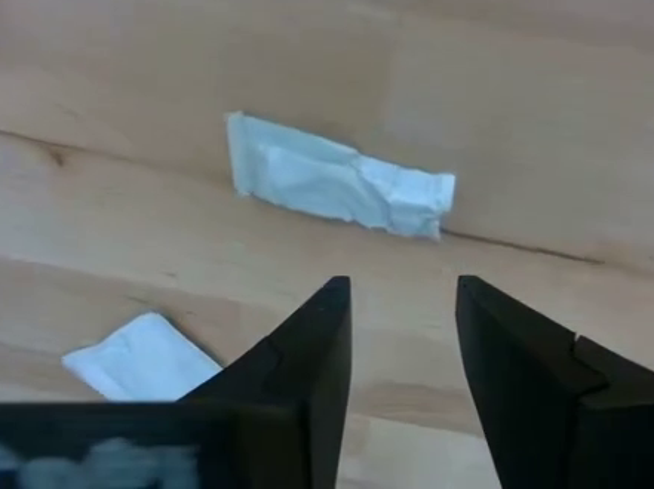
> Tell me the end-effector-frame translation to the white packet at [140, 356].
92 millimetres left / 50 millimetres down / 48 millimetres forward.
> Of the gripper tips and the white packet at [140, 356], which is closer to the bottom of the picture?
The white packet at [140, 356].
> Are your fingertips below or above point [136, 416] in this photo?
Above.
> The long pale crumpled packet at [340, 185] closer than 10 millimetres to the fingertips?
No.
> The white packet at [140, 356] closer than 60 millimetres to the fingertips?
No.
